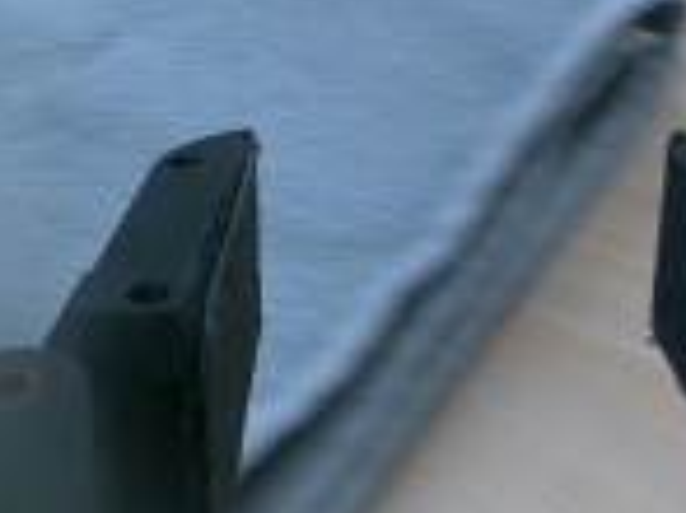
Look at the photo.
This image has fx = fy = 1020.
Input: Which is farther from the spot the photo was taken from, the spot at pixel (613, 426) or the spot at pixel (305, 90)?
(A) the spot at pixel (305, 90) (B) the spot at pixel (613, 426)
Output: (A)
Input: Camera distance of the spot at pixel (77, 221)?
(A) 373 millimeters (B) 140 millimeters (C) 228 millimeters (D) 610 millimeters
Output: (C)
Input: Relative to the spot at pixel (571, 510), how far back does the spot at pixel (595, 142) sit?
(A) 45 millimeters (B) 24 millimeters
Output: (A)
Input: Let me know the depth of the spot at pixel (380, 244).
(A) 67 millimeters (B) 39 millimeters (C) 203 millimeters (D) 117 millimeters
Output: (C)
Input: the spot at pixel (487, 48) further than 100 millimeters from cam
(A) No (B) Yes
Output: (B)
